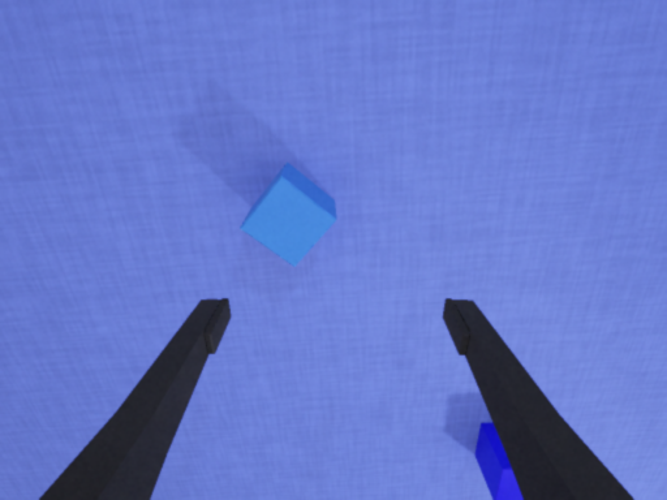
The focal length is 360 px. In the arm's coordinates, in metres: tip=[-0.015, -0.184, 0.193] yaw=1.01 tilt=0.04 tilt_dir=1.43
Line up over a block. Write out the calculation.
Block: at (291, 215)
Where the gripper would land: (330, 214)
Error right in the picture ≈ -0.020 m
Error up in the picture ≈ 0.012 m
Picture right, in the arm's axes = (cos(yaw), sin(yaw)) = (cos(1.01), sin(1.01)) = (0.532, 0.847)
Picture up, in the arm's axes = (-sin(yaw), cos(yaw)) = (-0.847, 0.532)
Move = error right × picture right + error up × picture up = -0.020 × (0.532, 0.847) + 0.012 × (-0.847, 0.532) = (-0.021, -0.011) m
Goal = tip + move = (-0.015, -0.184) + (-0.021, -0.011) = (-0.036, -0.195) m
Length of the move = √((-0.021)² + (-0.011)²) = 0.024 m
Lined up to begin with (within 0.02 m)? 0.024 ≥ 0.02, so no
